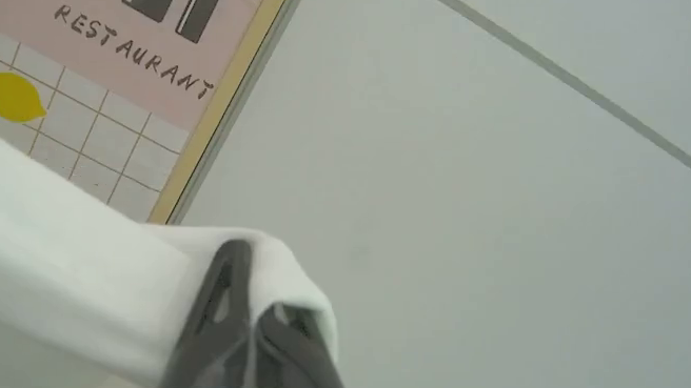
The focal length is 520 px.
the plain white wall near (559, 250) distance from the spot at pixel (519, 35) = 338 millimetres
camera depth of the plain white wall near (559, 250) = 854 millimetres
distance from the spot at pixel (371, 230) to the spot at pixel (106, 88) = 426 millimetres
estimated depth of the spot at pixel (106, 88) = 500 millimetres
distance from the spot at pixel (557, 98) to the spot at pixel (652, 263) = 323 millimetres
